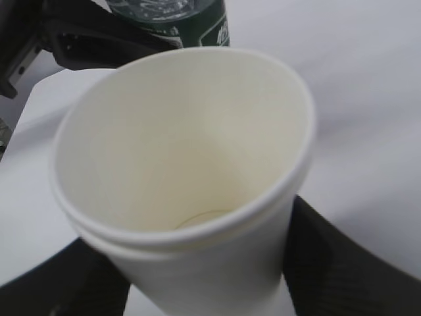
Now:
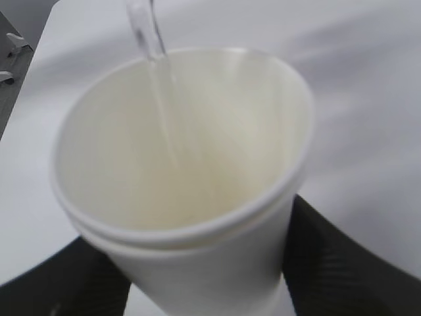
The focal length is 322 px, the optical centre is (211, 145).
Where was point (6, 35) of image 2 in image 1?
out of view
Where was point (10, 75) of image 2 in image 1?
out of view
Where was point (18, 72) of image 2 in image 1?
out of view
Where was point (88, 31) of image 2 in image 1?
[71, 96]
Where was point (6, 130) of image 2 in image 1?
out of view
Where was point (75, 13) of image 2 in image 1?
[57, 86]
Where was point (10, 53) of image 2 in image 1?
out of view
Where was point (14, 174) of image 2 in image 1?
[4, 214]
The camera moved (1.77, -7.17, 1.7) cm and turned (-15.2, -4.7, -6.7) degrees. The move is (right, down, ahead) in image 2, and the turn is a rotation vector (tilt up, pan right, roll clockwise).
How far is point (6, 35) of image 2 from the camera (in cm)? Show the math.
In image 1: out of view, so can't triangulate
Depth by eye ≈ 265.3 cm
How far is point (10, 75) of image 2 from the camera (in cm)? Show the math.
In image 1: out of view, so can't triangulate
Depth by eye ≈ 242.5 cm
